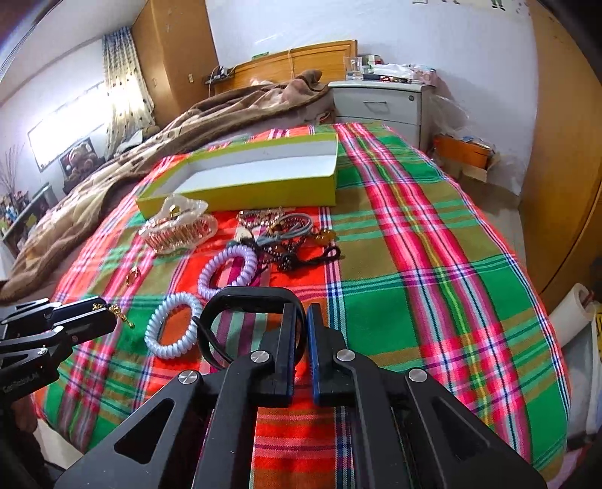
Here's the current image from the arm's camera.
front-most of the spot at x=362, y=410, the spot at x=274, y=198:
The spot at x=362, y=410
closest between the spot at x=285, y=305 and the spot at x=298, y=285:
The spot at x=285, y=305
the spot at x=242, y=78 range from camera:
58.7 inches
